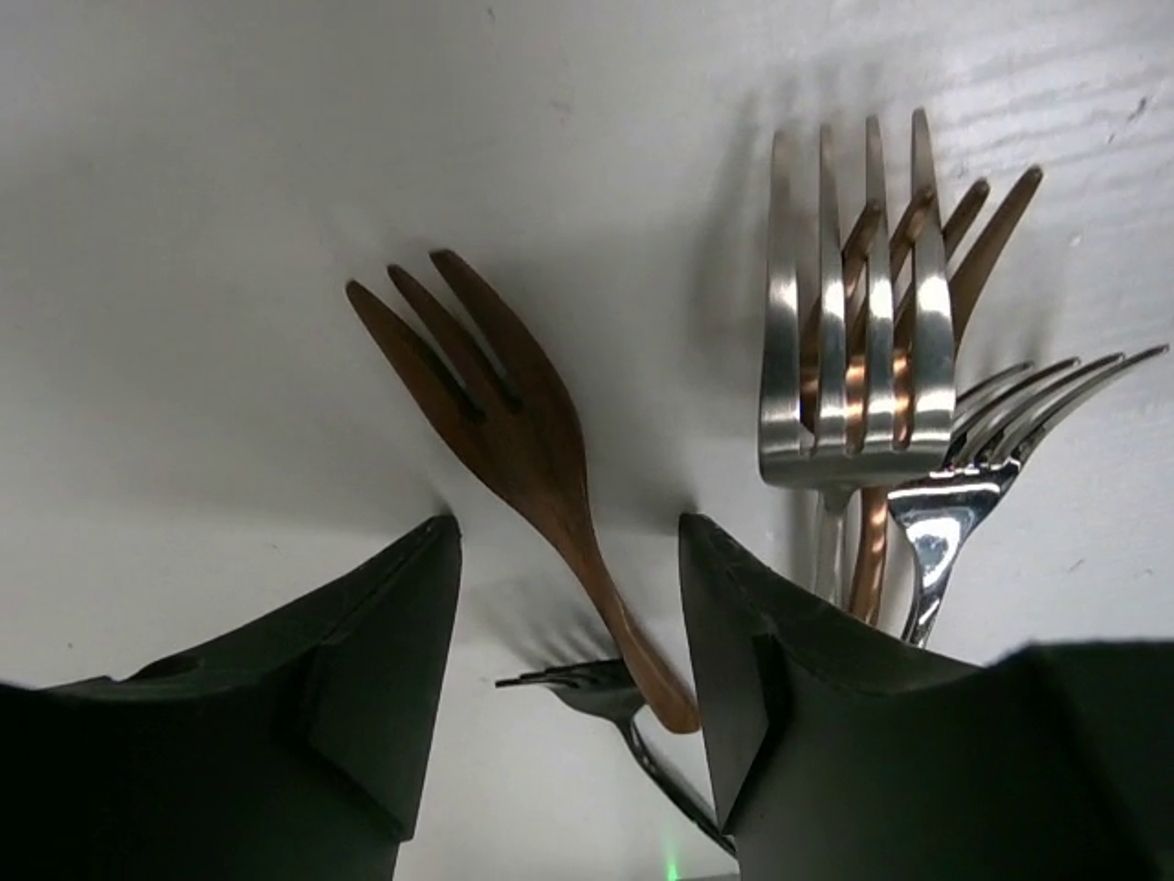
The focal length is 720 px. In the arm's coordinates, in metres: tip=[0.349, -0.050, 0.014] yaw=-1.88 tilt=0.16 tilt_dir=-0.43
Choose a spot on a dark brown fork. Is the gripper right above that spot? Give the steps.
Dark brown fork: at (510, 426)
Where the gripper would land: (564, 528)
Offset right in the picture ≈ -0.008 m
Offset up in the picture ≈ 0.031 m
Picture right, in the arm's axes = (cos(yaw), sin(yaw)) = (cos(-1.88), sin(-1.88)) = (-0.304, -0.953)
Picture up, in the arm's axes = (-sin(yaw), cos(yaw)) = (0.953, -0.304)
Move = offset right × picture right + offset up × picture up = -0.008 × (-0.304, -0.953) + 0.031 × (0.953, -0.304) = (0.032, -0.002) m
Target = tip + move = (0.349, -0.050) + (0.032, -0.002) = (0.381, -0.052) m
Distance to move = √(0.032² + (-0.002)²) = 0.032 m
Lined up (within 0.02 m)? 0.032 ≥ 0.02, so no
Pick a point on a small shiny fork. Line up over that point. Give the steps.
Small shiny fork: at (1004, 417)
Where the gripper would land: (564, 528)
Offset right in the picture ≈ 0.081 m
Offset up in the picture ≈ 0.030 m
Picture right, in the arm's axes = (cos(yaw), sin(yaw)) = (cos(-1.88), sin(-1.88)) = (-0.304, -0.953)
Picture up, in the arm's axes = (-sin(yaw), cos(yaw)) = (0.953, -0.304)
Move = offset right × picture right + offset up × picture up = 0.081 × (-0.304, -0.953) + 0.030 × (0.953, -0.304) = (0.004, -0.086) m
Target = tip + move = (0.349, -0.050) + (0.004, -0.086) = (0.353, -0.136) m
Distance to move = √(0.004² + (-0.086)²) = 0.086 m
Lined up before the move (within 0.02 m)? 0.086 ≥ 0.02, so no
